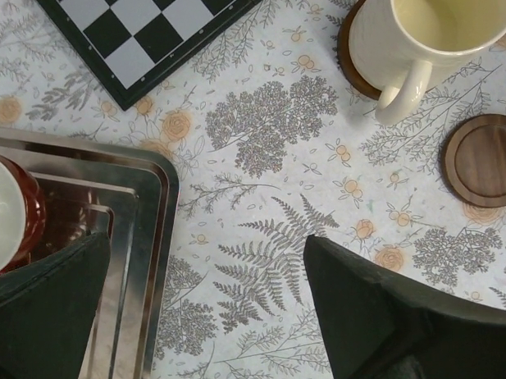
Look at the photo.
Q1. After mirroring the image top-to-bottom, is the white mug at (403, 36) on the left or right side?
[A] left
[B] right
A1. B

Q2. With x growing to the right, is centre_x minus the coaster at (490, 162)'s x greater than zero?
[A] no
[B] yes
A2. A

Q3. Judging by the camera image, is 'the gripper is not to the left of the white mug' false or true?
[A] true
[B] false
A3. B

